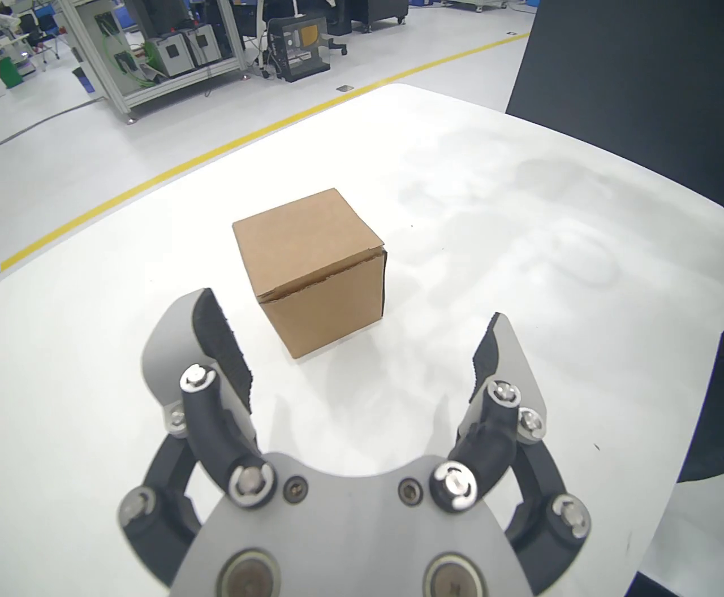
How far is the surface at 231,86 away from the surface at 99,399?
About 3176 millimetres.
How far is the surface at 389,52 away from the surface at 537,260?
About 3625 millimetres.
How far is the surface at 564,419 away from the surface at 608,150?
About 986 millimetres.
